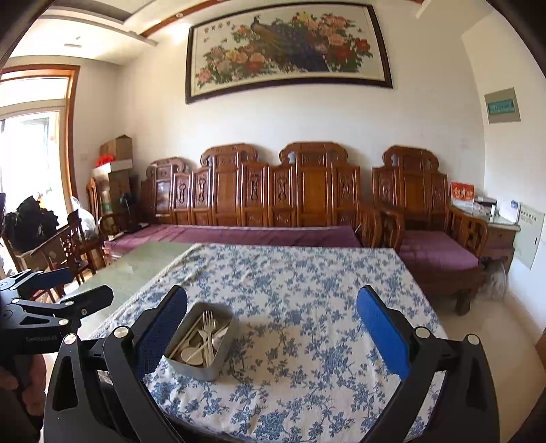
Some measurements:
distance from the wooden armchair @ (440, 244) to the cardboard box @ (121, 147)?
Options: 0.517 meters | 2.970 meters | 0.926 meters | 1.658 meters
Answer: 2.970 meters
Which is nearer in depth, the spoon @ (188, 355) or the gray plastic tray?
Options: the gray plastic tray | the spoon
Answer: the spoon
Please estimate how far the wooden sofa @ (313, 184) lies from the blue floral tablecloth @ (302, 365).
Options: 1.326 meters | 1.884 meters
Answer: 1.326 meters
